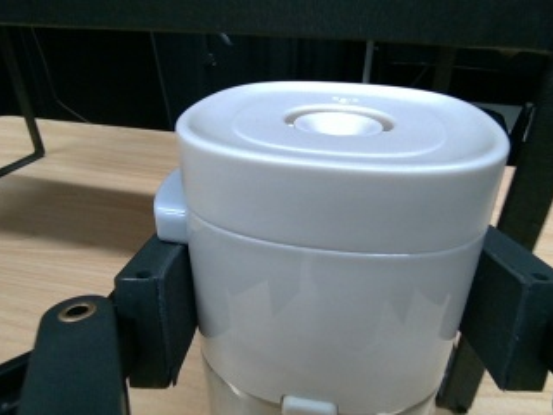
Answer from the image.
**How far away from the viewer does the spot at pixel [462, 270] sit (cm)? Leave out the unit.**
7

**Find the depth of the white container at [339, 251]. I need it in cm. Leave out the unit.**
6

**what's the real distance the spot at pixel [410, 296] to the spot at pixel [434, 241]
I need it in cm. Leave out the unit.**
1

**is the spot at pixel [541, 192] closer than 20 centimetres to the camera**
Yes

**What's the depth to the spot at pixel [451, 108] (cm)? Leave out the unit.**
8

**From this vantage point, how far off is the spot at pixel [163, 211] (cm)? Leave out the unit.**
8

**How far from the camera would you say the spot at pixel [522, 383] is (cm)? Leave out the unit.**
7

